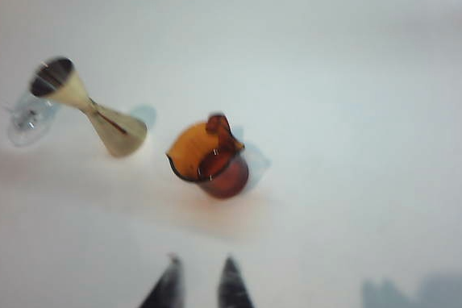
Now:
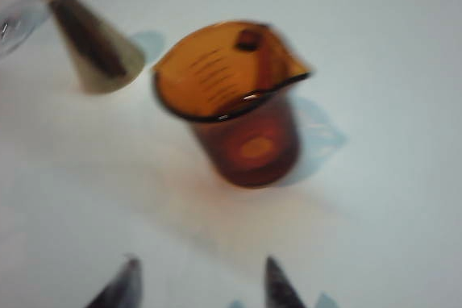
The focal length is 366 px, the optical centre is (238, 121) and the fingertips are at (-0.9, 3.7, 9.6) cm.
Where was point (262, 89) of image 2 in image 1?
[223, 145]
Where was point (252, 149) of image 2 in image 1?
[226, 184]
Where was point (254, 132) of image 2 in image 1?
[224, 176]
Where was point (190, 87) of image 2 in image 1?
[187, 157]
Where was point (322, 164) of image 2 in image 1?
[261, 178]
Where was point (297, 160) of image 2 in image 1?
[248, 179]
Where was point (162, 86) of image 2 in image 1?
[173, 163]
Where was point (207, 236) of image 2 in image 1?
[208, 229]
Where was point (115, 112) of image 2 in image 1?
[137, 167]
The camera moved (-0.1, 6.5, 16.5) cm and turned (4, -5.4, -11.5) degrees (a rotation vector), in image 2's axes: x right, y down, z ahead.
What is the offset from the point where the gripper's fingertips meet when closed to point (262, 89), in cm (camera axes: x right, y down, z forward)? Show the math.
Match in image 1: (223, 145)
Lens distortion: small
Without the rotation = (223, 145) rotated by (-4, 5.4, 11.5) degrees = (250, 171)
Disparity in y = 171 - 89 = 82 px
Pixels from centre = 171 - 121 = 50 px
Depth = (focal length × move down - pixels from centre × move ahead) / disparity = (366 × 6.5 - 50 × 16.5) / 82 = (2379 - 825) / 82 = 1554 / 82 = 19.0 cm
Right of the camera = (x - centre x) × depth / focal length = (262 - 238) × 19.0 / 366 = 1.2 cm
Down from the camera = (y - centre y) × depth / focal length = (89 - 121) × 19.0 / 366 = -1.7 cm
Offset = (right, down, depth) - fingertips = (1.2, -1.7, 19.0) - (-0.9, 3.7, 9.6) = (2.1, -5.4, 9.4) cm
Would the fingertips close on that exact spot? no
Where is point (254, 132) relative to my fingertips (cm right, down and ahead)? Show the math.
Match in image 1: (224, 176)
Lens distortion: small
Without the rotation = (224, 176) rotated by (-4, 5.4, 11.5) degrees = (245, 202)
Disparity in y = 202 - 132 = 70 px
Pixels from centre = 202 - 121 = 81 px
Depth = (focal length × move down - pixels from centre × move ahead) / disparity = (366 × 6.5 - 81 × 16.5) / 70 = (2379 - 1336.5) / 70 = 1042.5 / 70 = 14.9 cm
Right of the camera = (x - centre x) × depth / focal length = (254 - 238) × 14.9 / 366 = 0.7 cm
Down from the camera = (y - centre y) × depth / focal length = (132 - 121) × 14.9 / 366 = 0.4 cm
Offset = (right, down, depth) - fingertips = (0.7, 0.4, 14.9) - (-0.9, 3.7, 9.6) = (1.6, -3.3, 5.3) cm
Would the fingertips close on that exact spot? no
